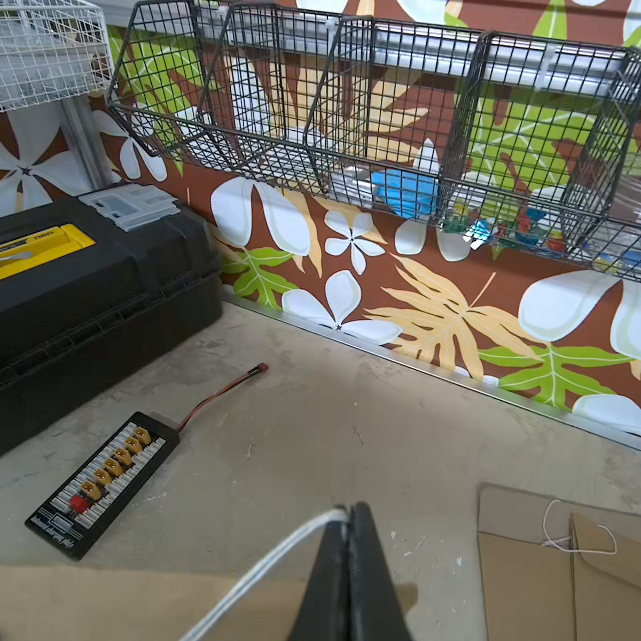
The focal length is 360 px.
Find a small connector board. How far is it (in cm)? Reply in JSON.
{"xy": [76, 515], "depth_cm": 37.0}
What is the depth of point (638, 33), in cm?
30.4
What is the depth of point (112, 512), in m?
0.382
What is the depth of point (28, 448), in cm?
43.5
